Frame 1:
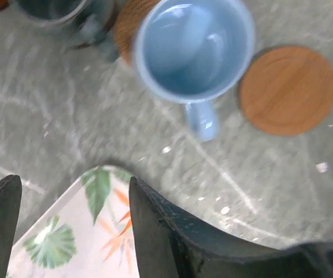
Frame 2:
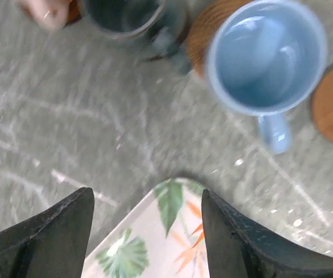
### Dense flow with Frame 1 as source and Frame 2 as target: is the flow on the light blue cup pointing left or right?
right

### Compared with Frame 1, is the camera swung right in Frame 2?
no

